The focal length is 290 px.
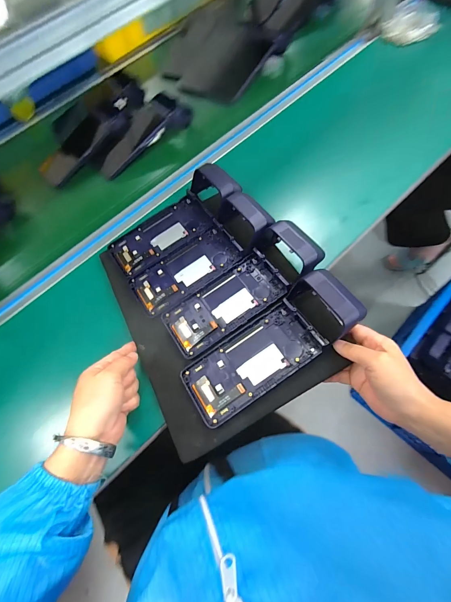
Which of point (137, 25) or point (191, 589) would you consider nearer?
point (191, 589)

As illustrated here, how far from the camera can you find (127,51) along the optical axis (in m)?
0.788

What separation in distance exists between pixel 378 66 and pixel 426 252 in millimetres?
718

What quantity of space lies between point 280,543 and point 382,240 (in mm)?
1193

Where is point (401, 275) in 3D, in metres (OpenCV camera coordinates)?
(0.728, -0.105, 1.185)

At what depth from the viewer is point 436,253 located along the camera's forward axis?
3.536ft

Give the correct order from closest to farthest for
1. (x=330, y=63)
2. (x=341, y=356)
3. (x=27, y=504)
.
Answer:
(x=27, y=504) < (x=341, y=356) < (x=330, y=63)

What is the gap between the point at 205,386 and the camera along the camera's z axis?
348 mm

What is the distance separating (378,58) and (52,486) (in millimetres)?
925

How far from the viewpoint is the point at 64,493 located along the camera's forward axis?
0.249 m

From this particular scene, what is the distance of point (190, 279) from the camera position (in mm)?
419

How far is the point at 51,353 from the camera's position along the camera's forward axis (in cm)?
52.6

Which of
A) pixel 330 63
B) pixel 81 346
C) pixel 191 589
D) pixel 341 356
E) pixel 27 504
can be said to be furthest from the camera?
pixel 330 63

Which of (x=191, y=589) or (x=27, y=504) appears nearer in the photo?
(x=191, y=589)

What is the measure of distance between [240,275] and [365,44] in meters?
0.647

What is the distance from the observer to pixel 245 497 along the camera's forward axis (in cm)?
23.8

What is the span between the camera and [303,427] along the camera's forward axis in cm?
102.7

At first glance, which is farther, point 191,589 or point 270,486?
point 270,486

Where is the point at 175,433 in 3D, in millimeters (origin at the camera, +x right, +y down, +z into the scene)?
(-59, 156, 339)

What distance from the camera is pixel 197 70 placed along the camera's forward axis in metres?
0.866

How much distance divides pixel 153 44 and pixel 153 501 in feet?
3.586

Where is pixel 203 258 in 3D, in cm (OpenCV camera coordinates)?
(-3.4, -6.3, 43.2)

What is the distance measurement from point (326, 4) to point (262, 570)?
114.6 centimetres
